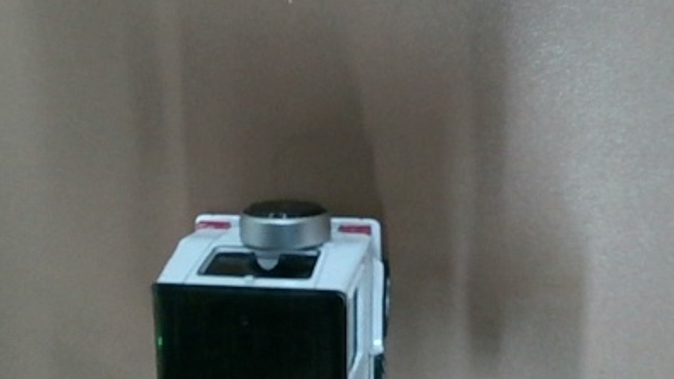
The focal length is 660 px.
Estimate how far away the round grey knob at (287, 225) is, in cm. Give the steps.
Physical span ~ 2.1 cm
Edge pixels: (241, 225), (330, 225)
Apparent span = 330 - 241 = 89 px
Depth = focal length * physical span / apparent span = 660 * 2.1 / 89 = 15.6 cm
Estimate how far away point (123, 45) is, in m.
0.18
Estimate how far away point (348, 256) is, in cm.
15.3
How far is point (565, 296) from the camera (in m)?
0.19
